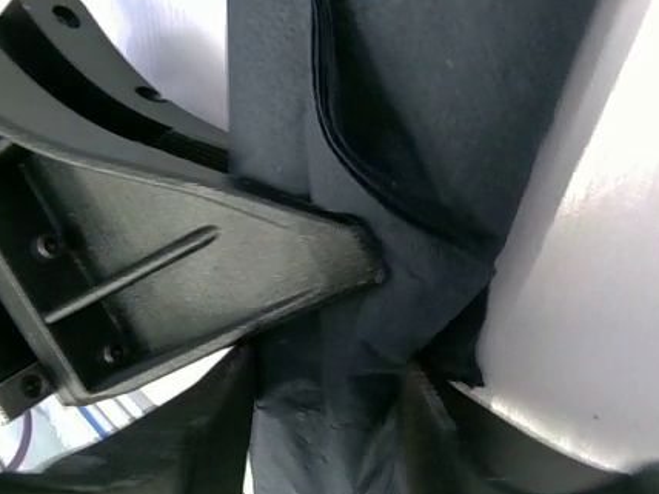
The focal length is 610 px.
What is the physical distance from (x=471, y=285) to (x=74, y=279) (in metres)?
0.095

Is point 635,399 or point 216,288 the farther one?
point 216,288

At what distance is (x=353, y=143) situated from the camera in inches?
4.88

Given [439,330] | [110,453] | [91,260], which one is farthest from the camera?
[91,260]

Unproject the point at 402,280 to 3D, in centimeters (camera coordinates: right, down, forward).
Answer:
(1.5, 0.7, 12.1)

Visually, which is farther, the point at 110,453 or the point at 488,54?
the point at 488,54

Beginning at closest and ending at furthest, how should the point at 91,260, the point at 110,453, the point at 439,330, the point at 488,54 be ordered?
1. the point at 110,453
2. the point at 488,54
3. the point at 439,330
4. the point at 91,260

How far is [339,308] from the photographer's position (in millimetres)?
128

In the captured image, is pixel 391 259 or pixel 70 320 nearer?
pixel 391 259

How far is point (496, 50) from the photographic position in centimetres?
10.4

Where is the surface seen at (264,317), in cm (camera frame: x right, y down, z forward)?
(-1.4, 1.5, 12.9)

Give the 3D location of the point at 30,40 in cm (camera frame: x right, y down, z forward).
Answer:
(-8.0, -5.5, 16.3)

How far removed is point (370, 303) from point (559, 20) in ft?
0.202

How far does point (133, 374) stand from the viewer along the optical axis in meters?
0.142

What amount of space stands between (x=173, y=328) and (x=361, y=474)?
0.182ft

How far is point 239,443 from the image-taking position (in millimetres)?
113

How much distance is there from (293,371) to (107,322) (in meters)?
0.050

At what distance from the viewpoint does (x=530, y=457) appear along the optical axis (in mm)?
78

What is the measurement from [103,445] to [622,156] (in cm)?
9.2

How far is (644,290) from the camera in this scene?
10.2cm

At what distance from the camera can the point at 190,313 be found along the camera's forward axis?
0.139m

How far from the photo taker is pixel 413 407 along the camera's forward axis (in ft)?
0.372

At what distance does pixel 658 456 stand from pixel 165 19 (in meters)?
0.172
